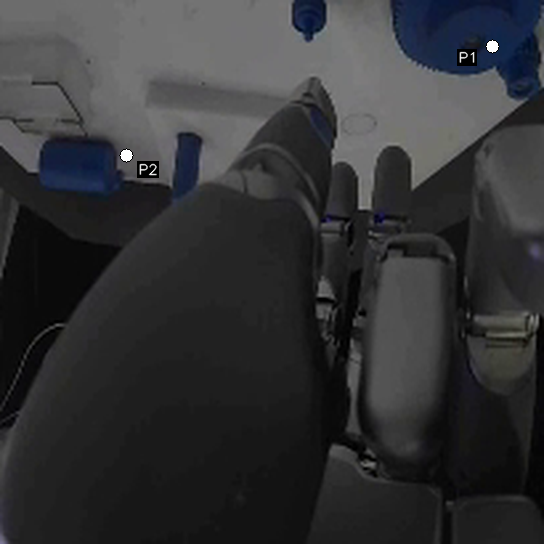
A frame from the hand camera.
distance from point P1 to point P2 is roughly 260 millimeters
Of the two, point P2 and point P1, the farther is point P2.
